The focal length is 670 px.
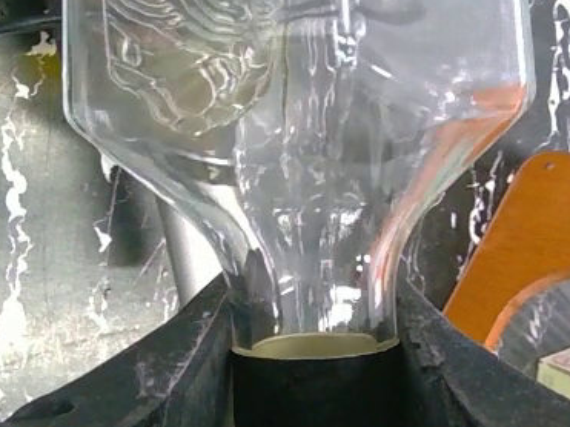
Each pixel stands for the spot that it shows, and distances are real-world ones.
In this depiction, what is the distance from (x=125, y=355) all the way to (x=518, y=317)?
42.8 cm

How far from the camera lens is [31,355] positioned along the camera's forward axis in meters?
0.291

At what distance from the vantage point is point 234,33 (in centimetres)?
11.5

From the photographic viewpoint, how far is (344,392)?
11.1 cm

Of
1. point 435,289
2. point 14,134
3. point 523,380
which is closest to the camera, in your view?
point 523,380

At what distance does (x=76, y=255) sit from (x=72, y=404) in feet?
0.742

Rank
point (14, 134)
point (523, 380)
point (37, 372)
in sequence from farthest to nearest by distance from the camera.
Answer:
point (37, 372), point (14, 134), point (523, 380)

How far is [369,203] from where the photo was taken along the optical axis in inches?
4.59

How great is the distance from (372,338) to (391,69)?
4.8cm

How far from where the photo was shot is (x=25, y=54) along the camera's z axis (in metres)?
0.267

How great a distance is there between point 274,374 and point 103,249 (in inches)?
8.00

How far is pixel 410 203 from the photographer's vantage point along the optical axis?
0.120 meters

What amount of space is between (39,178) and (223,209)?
0.185 m

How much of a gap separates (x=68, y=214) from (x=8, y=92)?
0.055 meters

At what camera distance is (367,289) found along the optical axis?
0.389ft

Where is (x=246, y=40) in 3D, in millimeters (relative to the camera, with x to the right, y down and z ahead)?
(-6, -30, 115)

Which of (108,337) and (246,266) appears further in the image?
(108,337)

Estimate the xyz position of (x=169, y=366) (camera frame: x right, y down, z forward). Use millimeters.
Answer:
(-15, 20, 90)

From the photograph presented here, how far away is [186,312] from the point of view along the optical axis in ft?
0.378

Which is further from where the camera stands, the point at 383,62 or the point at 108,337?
the point at 108,337

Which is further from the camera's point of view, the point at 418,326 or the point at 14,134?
the point at 14,134

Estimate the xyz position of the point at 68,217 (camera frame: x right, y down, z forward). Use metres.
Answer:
(-0.091, 0.001, 0.288)

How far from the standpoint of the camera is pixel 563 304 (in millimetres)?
505
